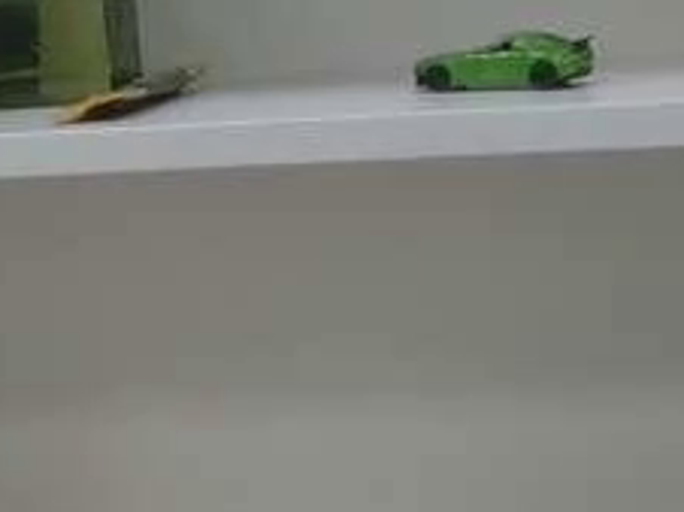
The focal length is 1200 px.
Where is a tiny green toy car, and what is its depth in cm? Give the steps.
Pixel: (534, 59)
Opposite edges: (418, 65), (594, 60)
Apparent size = sqrt((594 - 418)^2 + (65 - 60)^2) = 176 px
Physical size ≈ 7.9 cm
Distance from the camera = focal length * physical size / apparent size = 1200 * 7.9 / 176 = 53.9 cm
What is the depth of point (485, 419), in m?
0.756
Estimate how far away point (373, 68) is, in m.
0.705
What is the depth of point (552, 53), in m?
0.522
